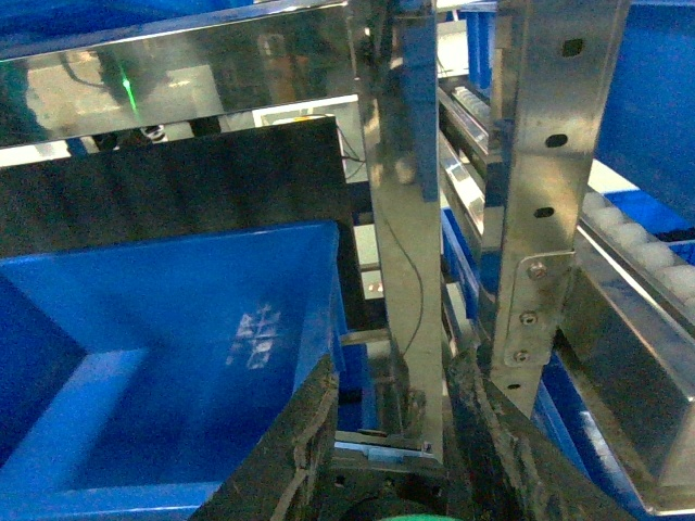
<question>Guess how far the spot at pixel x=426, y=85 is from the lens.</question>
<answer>Approx. 201 millimeters</answer>
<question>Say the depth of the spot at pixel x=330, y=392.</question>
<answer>Approx. 88 millimeters</answer>
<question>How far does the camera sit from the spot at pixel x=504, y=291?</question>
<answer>Approx. 324 millimeters</answer>
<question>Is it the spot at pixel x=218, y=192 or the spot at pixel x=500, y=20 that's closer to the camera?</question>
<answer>The spot at pixel x=500, y=20</answer>
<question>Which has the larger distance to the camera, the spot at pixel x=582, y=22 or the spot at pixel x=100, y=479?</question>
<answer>The spot at pixel x=100, y=479</answer>
